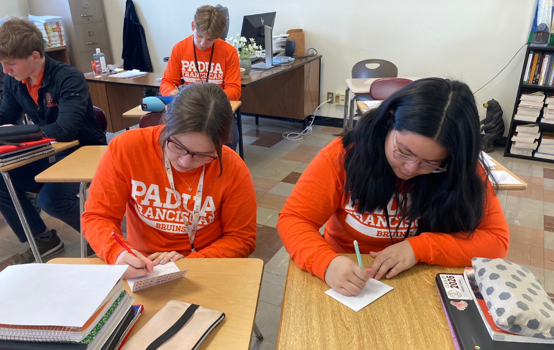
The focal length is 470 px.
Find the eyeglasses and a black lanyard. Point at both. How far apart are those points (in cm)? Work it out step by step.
Eyeglasses: pixel (413, 160), depth ≈ 122.8 cm
Black lanyard: pixel (197, 61), depth ≈ 273.9 cm
Gap in the image plane ≈ 102.5 cm
Depth gap = 273.9 − 122.8 = 151.1 cm
Distance = √(gap in the image plane² + depth gap²) = √(102.5² + 151.1²) = 182.6 cm
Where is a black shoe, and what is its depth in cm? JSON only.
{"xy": [42, 250], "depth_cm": 216.9}
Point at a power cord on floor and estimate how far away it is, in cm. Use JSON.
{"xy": [305, 130], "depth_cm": 377.4}
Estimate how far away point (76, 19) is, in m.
4.078
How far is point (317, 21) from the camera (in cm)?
361.8
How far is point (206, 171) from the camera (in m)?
1.414
